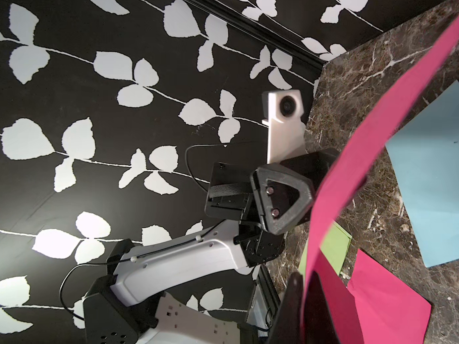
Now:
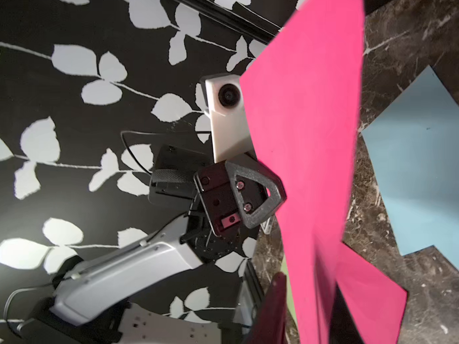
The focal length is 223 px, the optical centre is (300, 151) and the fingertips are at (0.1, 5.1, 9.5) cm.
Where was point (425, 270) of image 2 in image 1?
[451, 284]
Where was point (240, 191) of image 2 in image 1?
[269, 196]
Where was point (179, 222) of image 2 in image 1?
[229, 224]
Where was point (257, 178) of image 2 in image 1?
[290, 182]
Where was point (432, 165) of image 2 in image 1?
out of view
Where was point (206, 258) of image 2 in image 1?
[252, 260]
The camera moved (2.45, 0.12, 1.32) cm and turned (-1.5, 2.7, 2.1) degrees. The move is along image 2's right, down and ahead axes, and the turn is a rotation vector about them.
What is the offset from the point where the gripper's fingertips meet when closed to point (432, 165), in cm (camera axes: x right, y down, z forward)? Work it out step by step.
In image 1: out of view, so can't triangulate
Depth by eye ≈ 29.1 cm
Right of the camera = (x - centre x) · depth / focal length = (432 - 300) · 29.1 / 223 = 17.2 cm
Down from the camera = (y - centre y) · depth / focal length = (165 - 151) · 29.1 / 223 = 1.8 cm
Offset = (right, down, depth) - fingertips = (17.2, 1.8, 29.1) - (0.1, 5.1, 9.5) = (17.1, -3.3, 19.6) cm
Between the fingers? no
